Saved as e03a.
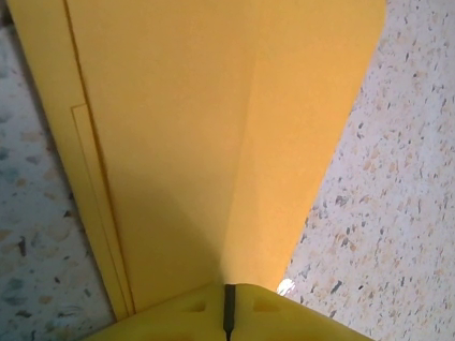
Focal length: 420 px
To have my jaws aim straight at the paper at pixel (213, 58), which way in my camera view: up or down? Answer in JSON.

{"value": "up"}

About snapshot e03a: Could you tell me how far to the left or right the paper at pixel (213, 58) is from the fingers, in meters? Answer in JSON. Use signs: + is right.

{"right_m": -0.004}

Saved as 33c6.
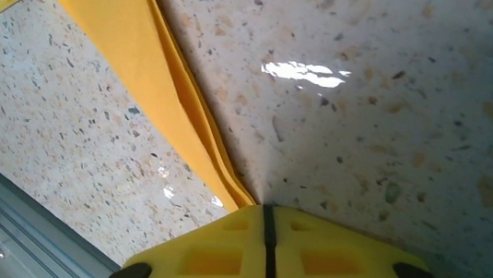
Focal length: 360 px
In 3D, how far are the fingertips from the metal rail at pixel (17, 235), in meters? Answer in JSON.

{"value_m": 0.297}

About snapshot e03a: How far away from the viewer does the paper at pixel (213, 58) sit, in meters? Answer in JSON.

{"value_m": 0.082}

